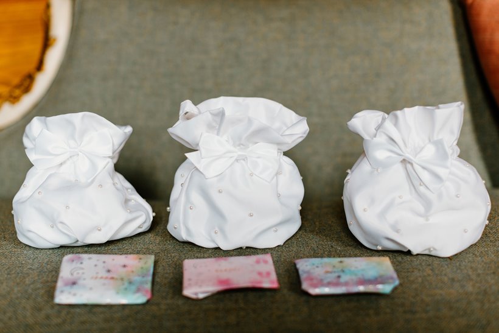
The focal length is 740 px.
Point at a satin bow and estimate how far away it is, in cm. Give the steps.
Location: (228, 154)
Edges: (187, 153), (278, 161)
Apparent size = √((278 - 187)² + (161 - 153)²) = 91 px
Actual size ≈ 10.2 cm
Distance from the camera = focal length · actual size / apparent size = 740 · 10.2 / 91 = 82.9 cm
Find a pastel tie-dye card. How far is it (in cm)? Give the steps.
Location: (104, 279)
Edges: (57, 282), (152, 275)
Apparent size = √((152 - 57)² + (282 - 275)²) = 95 px
Actual size ≈ 9.8 cm
Distance from the camera = focal length · actual size / apparent size = 740 · 9.8 / 95 = 76.3 cm
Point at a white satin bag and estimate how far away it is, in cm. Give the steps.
Location: (414, 182)
Edges: (389, 114), (440, 255)
Apparent size = √((440 - 389)² + (255 - 114)²) = 150 px
Actual size ≈ 16.5 cm
Distance from the camera = focal length · actual size / apparent size = 740 · 16.5 / 150 = 81.4 cm
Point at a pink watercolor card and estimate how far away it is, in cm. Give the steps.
Location: (347, 275)
Edges: (299, 274), (398, 279)
Apparent size = √((398 - 299)² + (279 - 274)²) = 99 px
Actual size ≈ 10.2 cm
Distance from the camera = focal length · actual size / apparent size = 740 · 10.2 / 99 = 76.2 cm
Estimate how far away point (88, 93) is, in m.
1.004
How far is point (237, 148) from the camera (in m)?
0.835
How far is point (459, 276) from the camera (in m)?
0.773
